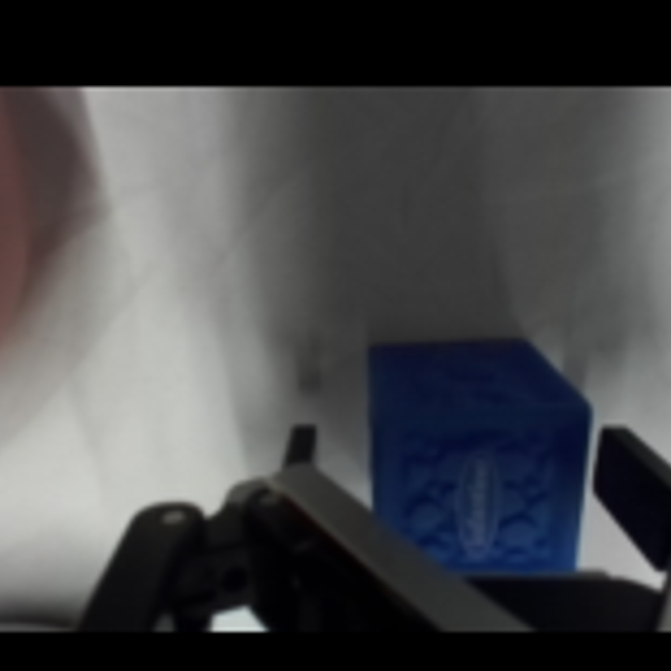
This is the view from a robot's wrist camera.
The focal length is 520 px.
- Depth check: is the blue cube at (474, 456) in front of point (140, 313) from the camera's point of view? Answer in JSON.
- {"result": true}
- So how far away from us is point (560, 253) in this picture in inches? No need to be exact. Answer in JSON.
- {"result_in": 6}
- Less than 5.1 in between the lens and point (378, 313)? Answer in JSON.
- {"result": false}
